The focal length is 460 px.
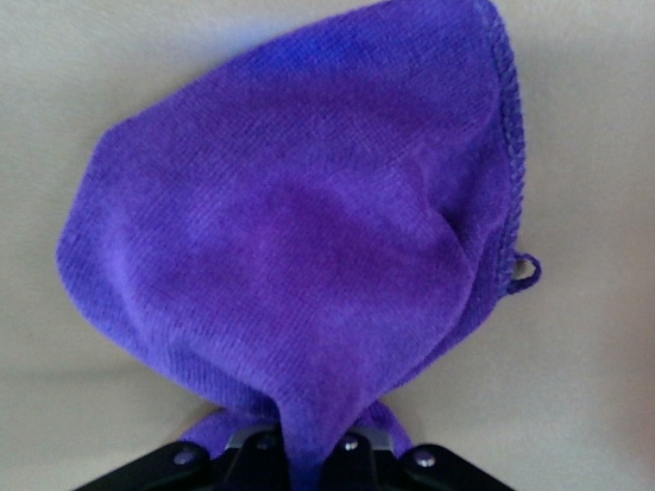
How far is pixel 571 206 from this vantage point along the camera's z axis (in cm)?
14.6

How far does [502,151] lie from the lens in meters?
0.124

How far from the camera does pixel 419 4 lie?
113 millimetres

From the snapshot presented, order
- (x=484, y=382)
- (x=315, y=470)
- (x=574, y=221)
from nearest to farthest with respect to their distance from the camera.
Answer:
(x=315, y=470)
(x=574, y=221)
(x=484, y=382)

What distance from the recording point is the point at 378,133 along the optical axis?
0.115 m

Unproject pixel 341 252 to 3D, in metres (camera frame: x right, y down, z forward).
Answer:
(0.004, 0.002, 0.117)

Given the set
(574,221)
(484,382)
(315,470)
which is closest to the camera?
(315,470)

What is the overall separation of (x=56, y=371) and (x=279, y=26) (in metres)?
0.124

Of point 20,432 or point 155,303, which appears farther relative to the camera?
point 20,432

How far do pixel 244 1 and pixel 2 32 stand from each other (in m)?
0.056

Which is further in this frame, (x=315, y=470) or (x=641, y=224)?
(x=641, y=224)

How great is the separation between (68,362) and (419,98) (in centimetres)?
13.2

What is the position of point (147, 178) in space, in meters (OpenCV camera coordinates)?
(-0.044, -0.016, 0.114)

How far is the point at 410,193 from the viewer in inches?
4.61

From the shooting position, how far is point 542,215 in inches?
5.74

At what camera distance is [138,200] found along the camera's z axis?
11.4 cm

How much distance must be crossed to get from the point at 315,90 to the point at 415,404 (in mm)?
121

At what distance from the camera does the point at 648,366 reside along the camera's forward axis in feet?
0.596

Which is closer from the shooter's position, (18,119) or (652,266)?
(18,119)

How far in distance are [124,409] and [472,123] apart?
14.3 centimetres

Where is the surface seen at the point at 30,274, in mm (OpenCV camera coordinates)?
(-84, 8, 134)

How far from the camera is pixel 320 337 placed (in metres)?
0.115

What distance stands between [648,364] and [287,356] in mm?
159
